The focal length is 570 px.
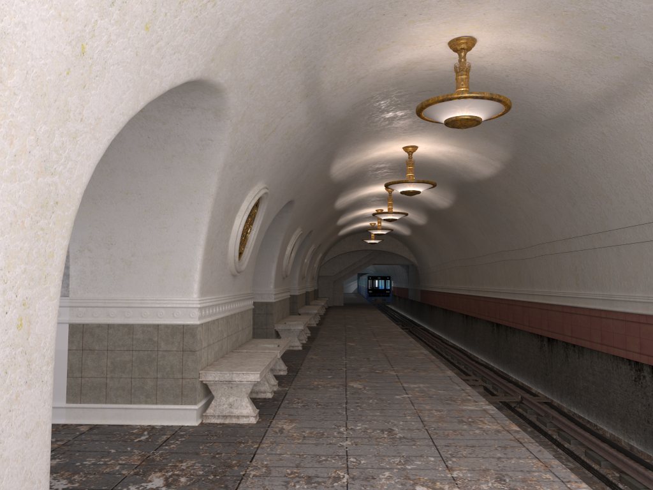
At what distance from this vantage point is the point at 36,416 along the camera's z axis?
8.78ft

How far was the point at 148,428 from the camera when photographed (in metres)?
5.36

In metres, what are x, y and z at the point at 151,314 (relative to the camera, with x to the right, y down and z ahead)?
(-1.73, 0.68, 5.58)

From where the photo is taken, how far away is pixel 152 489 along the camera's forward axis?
3.81 meters

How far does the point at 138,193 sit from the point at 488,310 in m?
12.8

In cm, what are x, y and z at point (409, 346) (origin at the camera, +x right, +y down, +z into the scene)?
(179, 219, 1219)

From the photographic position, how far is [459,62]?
614 centimetres

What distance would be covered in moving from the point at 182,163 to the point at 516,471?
381 centimetres

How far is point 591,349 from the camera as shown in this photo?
9713mm

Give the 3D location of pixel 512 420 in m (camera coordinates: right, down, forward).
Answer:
(3.44, 3.24, 10.45)

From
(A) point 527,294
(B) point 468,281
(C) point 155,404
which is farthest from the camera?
(B) point 468,281

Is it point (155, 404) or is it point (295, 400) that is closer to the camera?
point (155, 404)

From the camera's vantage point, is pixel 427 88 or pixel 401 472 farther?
pixel 427 88

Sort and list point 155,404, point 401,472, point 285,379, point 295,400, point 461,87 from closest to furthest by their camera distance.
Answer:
point 401,472
point 155,404
point 461,87
point 295,400
point 285,379

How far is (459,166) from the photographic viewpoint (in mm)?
11787

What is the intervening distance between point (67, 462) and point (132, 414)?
3.88 ft

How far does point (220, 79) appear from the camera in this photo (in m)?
4.12

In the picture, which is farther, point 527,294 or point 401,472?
point 527,294

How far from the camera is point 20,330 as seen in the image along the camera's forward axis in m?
2.53

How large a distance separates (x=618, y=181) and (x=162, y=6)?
669cm

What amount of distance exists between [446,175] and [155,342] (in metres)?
9.01

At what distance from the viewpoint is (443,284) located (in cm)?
2358

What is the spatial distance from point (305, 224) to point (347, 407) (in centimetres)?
805
